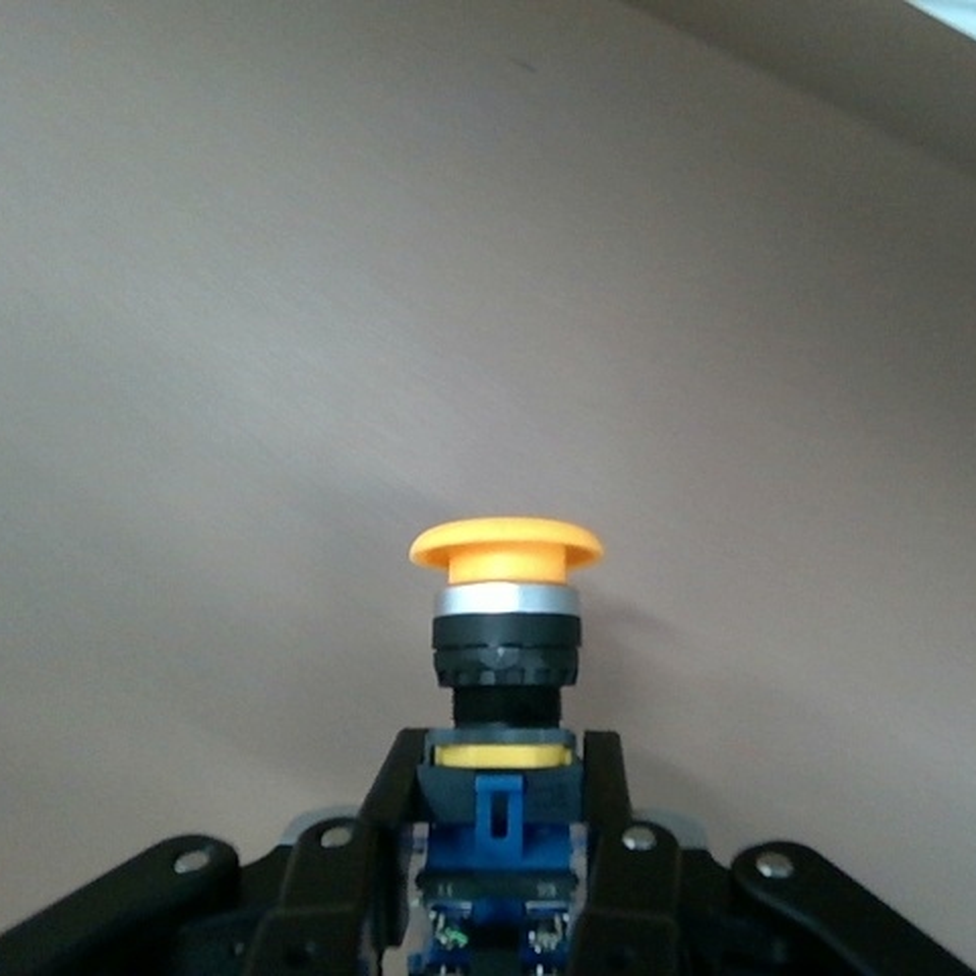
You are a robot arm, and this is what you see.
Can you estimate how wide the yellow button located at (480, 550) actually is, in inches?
0.4
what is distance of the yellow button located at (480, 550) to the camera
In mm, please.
142
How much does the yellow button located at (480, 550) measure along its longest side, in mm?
35
